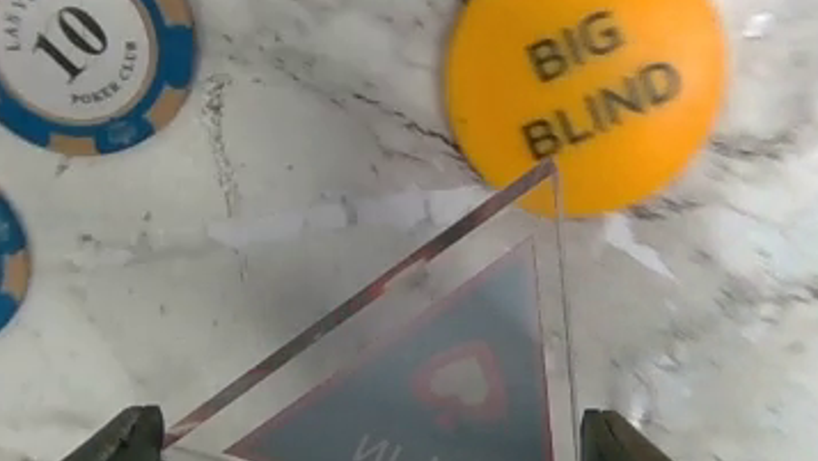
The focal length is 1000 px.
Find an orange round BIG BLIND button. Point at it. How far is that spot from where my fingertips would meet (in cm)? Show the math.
Where the fingertips would meet: at (383, 432), depth ~ 14.9 cm
Orange round BIG BLIND button: at (585, 53), depth ~ 17.0 cm
Ahead = object depth - fingertip depth = 17.0 - 14.9 = 2.1 cm
Right of the fingertips ~ 3.4 cm
Down from the fingertips ~ -6.2 cm
Distance = sqrt(ahead**2 + right**2 + down**2) = sqrt(2.1**2 + 3.4**2 + (-6.2)**2) = 7.4 cm
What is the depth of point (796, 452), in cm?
20.7
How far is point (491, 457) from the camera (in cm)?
16.2
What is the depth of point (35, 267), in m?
0.185
